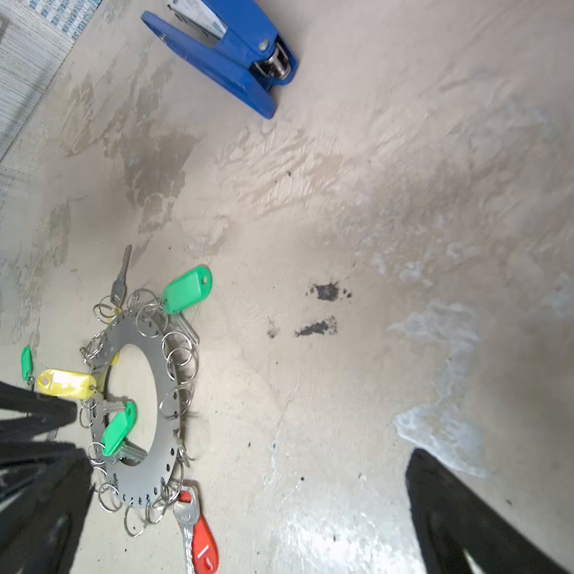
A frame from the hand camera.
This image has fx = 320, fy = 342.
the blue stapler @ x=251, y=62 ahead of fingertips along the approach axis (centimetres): 14.8
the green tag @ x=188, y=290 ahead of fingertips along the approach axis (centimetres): 14.0
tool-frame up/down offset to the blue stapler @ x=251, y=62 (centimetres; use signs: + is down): -10.9
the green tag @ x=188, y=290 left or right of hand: left
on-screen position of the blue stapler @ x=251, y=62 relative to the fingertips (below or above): above
